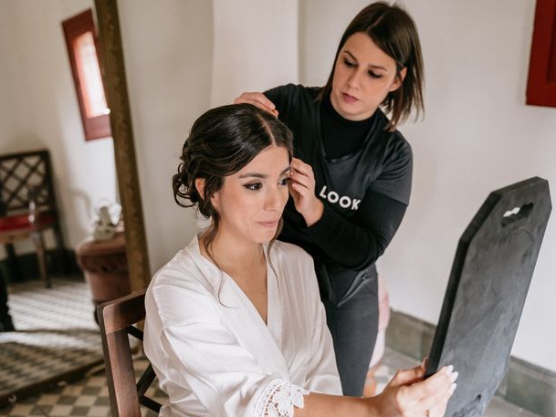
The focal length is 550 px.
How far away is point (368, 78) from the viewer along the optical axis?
1.44 m

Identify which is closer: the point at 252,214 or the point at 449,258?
the point at 252,214

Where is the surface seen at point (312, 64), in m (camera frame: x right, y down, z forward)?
(0.16, -0.67, 2.53)

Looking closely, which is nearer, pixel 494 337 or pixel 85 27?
pixel 494 337

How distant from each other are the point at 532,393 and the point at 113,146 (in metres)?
1.96

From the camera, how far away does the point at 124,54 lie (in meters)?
2.23

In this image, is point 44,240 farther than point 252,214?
Yes

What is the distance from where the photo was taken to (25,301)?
7.51ft

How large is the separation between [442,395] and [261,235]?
1.80ft

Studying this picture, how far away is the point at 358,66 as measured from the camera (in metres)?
1.43

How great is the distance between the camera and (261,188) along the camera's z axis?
1275mm

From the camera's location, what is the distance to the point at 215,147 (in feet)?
4.05

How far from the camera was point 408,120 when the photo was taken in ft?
7.39

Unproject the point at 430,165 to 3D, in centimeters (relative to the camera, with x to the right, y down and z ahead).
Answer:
(63, -18, 224)

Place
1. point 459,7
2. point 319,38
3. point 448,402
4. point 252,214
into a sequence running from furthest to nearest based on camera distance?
point 319,38 > point 459,7 > point 252,214 > point 448,402

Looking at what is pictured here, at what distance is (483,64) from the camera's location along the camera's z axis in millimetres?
1976

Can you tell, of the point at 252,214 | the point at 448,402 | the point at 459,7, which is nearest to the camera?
the point at 448,402

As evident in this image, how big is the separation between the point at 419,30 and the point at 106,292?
1.77 metres

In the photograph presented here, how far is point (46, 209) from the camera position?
229 centimetres

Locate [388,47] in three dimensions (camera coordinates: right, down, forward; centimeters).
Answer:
(28, -41, 140)

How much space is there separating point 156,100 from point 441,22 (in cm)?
120

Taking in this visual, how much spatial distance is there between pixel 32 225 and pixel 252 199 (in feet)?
4.49

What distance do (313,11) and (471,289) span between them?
1870 mm
